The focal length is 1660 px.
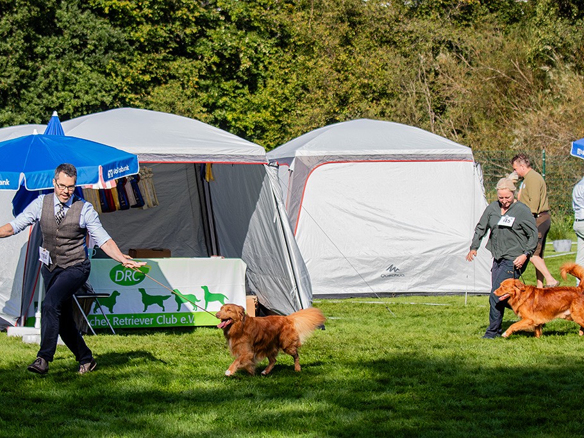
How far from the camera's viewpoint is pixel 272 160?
2467 cm

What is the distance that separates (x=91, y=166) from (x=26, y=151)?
668mm

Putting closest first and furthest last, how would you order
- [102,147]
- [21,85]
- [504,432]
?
1. [504,432]
2. [102,147]
3. [21,85]

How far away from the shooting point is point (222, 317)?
12.9 m

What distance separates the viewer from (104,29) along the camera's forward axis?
54845 mm

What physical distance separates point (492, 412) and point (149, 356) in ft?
15.5

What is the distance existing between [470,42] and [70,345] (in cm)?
4160

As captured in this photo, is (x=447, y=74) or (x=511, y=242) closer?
(x=511, y=242)

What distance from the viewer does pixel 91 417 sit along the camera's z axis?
37.1ft

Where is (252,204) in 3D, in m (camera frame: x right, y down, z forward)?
(-0.52, -0.19, 21.67)

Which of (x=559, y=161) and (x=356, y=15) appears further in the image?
(x=356, y=15)

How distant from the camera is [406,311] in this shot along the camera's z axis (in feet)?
69.5

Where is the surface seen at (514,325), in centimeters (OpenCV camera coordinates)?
(219, 105, 1637)

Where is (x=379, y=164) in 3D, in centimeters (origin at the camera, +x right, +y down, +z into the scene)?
(127, -79, 2409)

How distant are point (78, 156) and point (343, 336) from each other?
388cm

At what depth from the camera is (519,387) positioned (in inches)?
509

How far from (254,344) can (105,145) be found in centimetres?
370

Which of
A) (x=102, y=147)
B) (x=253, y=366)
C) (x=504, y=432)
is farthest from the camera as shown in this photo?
(x=102, y=147)

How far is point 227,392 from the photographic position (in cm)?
1259

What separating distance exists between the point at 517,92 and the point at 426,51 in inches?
199

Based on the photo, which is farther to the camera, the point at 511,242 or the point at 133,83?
the point at 133,83

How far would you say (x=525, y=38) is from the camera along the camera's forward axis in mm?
50999

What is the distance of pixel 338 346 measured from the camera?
53.5 ft
